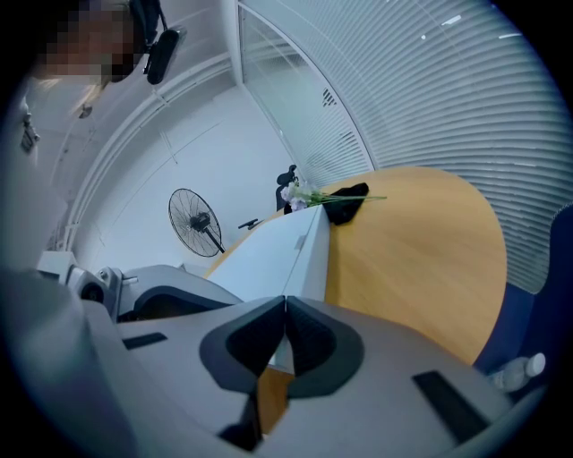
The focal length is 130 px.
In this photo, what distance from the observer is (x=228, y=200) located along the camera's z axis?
169.0 cm

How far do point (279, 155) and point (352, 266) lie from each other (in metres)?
1.77

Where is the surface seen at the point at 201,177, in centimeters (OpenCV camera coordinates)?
(-117.3, -68.7, 157.0)

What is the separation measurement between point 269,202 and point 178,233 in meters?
1.15

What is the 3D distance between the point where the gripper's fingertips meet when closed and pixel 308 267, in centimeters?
5.2

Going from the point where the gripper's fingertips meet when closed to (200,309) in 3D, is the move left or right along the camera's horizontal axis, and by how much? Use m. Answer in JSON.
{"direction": "left", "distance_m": 0.062}

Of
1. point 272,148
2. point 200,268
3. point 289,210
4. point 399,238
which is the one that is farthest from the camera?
point 200,268

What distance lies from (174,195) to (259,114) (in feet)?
4.82

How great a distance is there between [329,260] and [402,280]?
0.385 ft

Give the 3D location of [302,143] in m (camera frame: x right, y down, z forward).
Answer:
(0.125, -0.805, 1.149)

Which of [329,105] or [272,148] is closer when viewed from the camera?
[329,105]

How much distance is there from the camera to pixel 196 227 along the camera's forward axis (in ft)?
4.06

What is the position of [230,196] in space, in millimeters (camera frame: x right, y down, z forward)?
(-776, -427, 1682)

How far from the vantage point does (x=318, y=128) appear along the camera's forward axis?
80.9 centimetres

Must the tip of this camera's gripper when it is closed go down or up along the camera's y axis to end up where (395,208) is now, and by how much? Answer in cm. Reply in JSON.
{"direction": "up", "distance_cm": 9.4}

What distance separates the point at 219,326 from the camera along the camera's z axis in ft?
0.19

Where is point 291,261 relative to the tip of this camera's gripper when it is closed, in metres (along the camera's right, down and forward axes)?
(0.010, -0.011, 0.059)

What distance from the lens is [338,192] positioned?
444 mm

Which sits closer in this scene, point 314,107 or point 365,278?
point 365,278

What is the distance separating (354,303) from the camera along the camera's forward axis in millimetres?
133

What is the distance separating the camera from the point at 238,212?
5.715 feet

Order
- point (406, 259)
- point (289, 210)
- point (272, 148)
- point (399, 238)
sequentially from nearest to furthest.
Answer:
point (406, 259), point (399, 238), point (289, 210), point (272, 148)

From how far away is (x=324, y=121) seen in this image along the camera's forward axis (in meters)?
0.71

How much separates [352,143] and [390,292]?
0.79 m

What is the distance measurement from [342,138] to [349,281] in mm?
830

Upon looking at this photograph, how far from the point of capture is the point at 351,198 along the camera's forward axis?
0.35 metres

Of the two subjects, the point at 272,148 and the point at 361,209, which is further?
the point at 272,148
